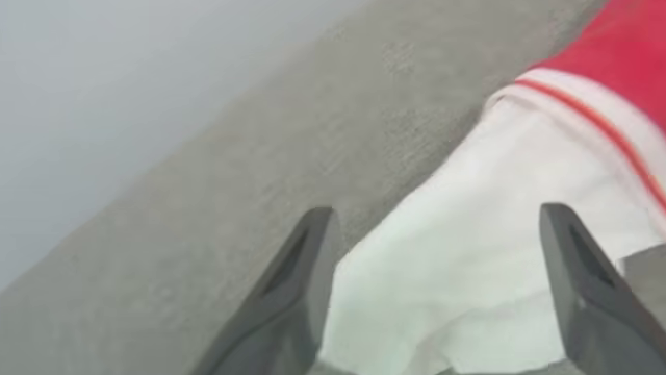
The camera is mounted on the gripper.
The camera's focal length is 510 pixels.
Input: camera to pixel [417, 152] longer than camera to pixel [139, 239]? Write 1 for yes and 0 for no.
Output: 0
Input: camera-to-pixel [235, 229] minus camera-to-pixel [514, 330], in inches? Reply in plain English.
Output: Looks like 3.8 in.
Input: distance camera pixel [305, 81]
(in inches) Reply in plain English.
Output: The depth is 10.9 in.
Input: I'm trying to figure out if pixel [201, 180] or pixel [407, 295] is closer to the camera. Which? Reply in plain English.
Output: Pixel [407, 295], by the look of it.
